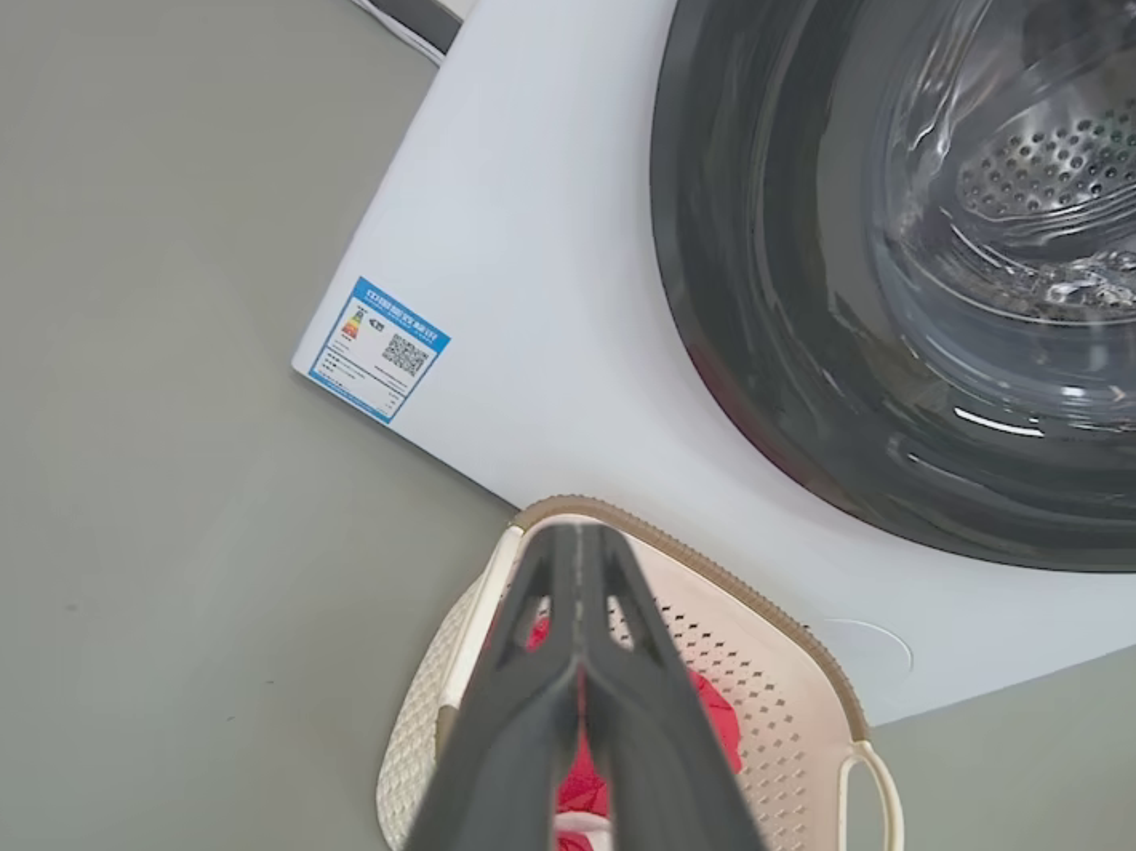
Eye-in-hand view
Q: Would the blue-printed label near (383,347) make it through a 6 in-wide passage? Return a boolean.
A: true
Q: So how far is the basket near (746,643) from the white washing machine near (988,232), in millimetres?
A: 296
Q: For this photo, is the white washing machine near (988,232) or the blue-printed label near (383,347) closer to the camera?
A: white washing machine
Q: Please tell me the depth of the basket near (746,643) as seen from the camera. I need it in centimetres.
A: 53
